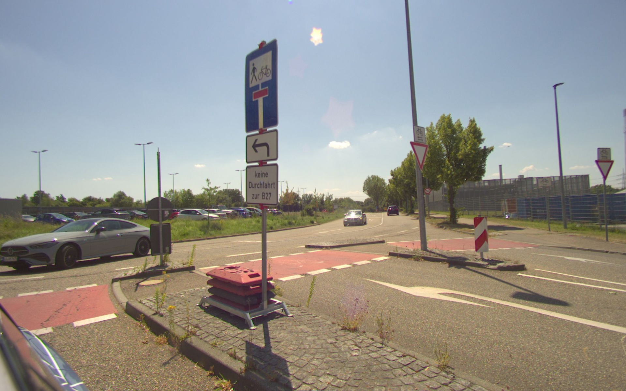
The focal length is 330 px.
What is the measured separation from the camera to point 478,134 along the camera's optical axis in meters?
21.4

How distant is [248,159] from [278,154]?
53 centimetres

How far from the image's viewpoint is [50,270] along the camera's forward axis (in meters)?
8.74

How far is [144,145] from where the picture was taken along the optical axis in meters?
42.8

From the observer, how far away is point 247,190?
3756 millimetres

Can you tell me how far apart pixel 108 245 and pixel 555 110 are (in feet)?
71.0

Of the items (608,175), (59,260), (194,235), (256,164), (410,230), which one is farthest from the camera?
(194,235)

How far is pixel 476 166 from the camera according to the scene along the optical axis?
828 inches

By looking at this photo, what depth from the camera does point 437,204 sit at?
2436 inches

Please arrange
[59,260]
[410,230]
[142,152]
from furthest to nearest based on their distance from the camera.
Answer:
[142,152]
[410,230]
[59,260]

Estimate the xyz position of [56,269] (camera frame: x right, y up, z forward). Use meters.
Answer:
(-6.83, -1.99, 8.82)

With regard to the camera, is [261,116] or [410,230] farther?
[410,230]

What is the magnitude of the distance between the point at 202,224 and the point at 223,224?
5.78 feet

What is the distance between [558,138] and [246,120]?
19558mm

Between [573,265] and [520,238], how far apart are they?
684 cm

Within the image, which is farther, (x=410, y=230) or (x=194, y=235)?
(x=194, y=235)

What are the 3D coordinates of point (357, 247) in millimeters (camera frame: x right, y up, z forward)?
(1637, -1706, 10834)

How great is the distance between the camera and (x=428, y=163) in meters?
22.7

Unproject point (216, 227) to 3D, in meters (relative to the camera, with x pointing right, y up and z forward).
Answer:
(-7.02, -2.45, 25.07)

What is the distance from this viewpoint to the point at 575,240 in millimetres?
12125

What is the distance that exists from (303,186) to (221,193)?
23.4 m

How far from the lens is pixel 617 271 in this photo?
6.54 meters

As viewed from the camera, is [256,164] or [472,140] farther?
[472,140]
